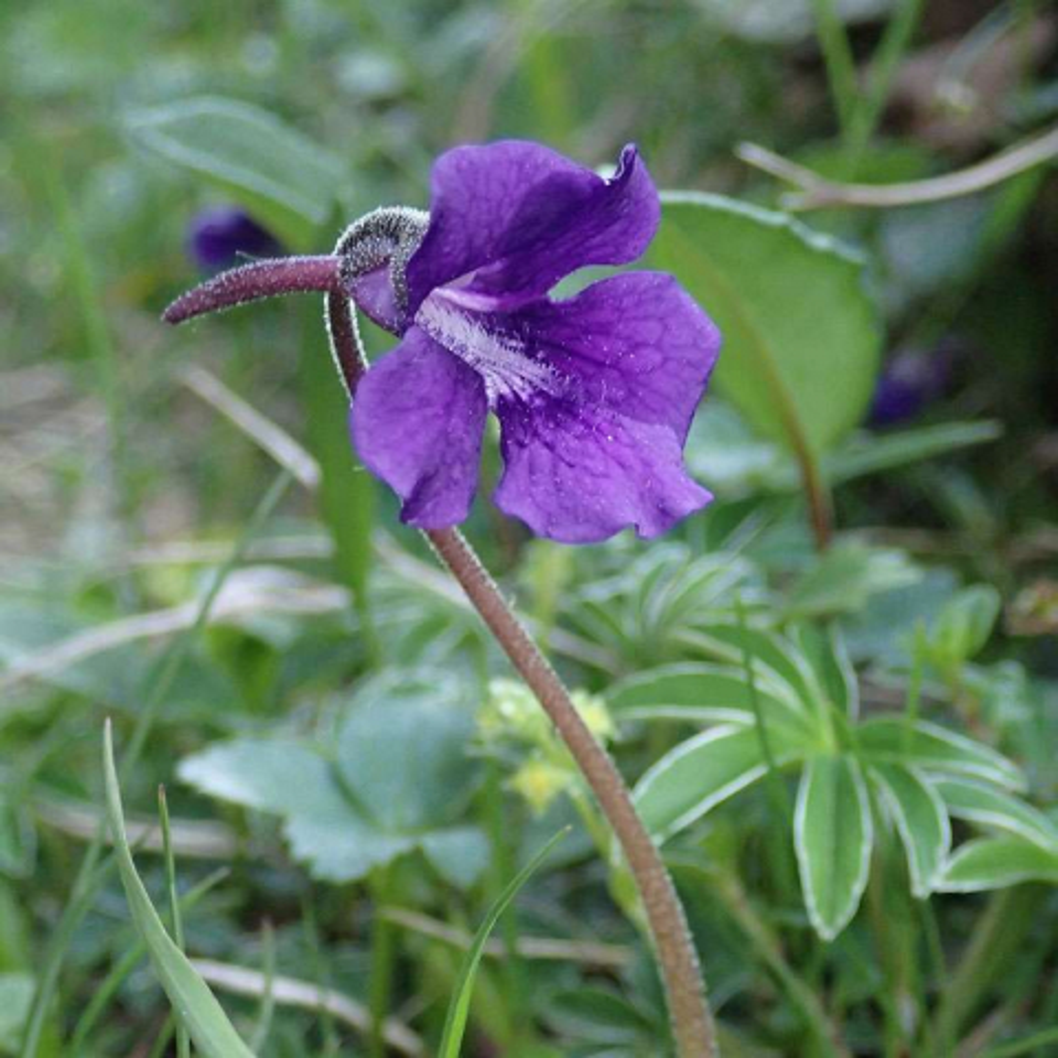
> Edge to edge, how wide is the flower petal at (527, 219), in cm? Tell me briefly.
The span of the flower petal at (527, 219) from edge to edge is 1.1 cm.
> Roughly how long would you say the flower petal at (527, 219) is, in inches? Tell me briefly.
In real life, the flower petal at (527, 219) is about 0.7 in long.
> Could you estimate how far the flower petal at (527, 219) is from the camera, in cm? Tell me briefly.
In this image, the depth of the flower petal at (527, 219) is roughly 17.8 cm.
